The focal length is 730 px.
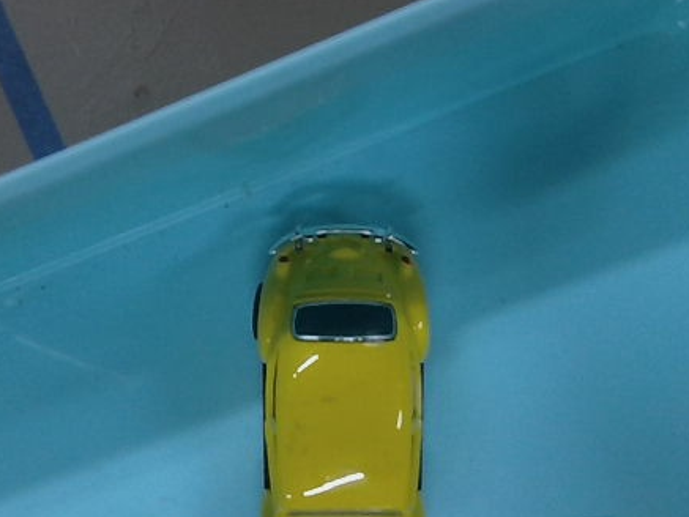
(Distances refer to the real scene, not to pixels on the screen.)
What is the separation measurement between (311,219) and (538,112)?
72mm

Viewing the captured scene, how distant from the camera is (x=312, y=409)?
0.180 metres

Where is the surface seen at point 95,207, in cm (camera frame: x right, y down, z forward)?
(-5.4, -1.1, 15.7)

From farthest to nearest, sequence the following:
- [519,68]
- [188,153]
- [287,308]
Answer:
[519,68] → [287,308] → [188,153]

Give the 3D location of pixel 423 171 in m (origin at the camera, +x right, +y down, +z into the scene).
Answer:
(0.023, -0.025, 0.214)

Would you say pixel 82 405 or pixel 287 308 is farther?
pixel 82 405

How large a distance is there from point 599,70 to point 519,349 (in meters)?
0.083

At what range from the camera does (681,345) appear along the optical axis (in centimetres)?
21.9

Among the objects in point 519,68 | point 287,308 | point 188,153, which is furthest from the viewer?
point 519,68

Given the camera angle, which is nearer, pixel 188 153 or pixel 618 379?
pixel 188 153

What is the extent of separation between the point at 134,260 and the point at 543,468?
5.42 inches

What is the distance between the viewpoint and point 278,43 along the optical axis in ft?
0.697

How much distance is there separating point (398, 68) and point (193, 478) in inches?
5.58

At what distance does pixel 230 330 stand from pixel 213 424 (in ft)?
0.098

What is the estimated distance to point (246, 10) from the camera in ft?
0.695

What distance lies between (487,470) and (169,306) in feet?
0.355

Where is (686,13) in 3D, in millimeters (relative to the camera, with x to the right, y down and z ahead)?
(94, -68, 207)

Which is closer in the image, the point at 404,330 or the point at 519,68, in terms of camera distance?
the point at 404,330

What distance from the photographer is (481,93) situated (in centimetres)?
21.1

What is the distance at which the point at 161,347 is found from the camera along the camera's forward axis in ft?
0.712

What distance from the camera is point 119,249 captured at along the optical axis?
0.214m

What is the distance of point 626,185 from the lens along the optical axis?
8.47 inches

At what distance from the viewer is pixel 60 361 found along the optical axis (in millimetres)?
217
